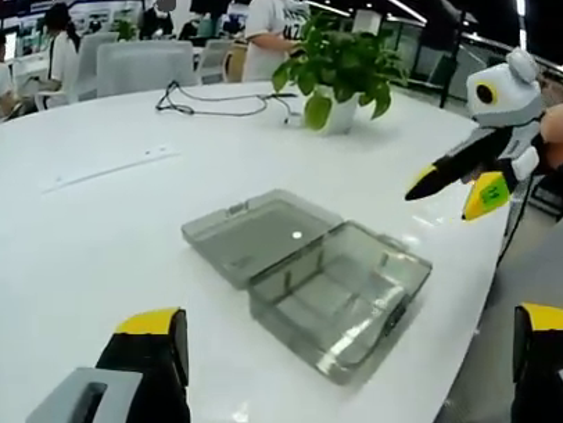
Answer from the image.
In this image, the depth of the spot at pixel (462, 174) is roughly 27.7 cm.
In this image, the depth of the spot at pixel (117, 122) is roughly 66.6 cm.
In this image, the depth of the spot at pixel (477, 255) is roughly 36.8 cm.
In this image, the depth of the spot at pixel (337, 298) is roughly 29.7 cm.
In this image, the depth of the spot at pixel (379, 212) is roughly 45.2 cm.
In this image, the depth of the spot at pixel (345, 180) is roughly 53.7 cm.
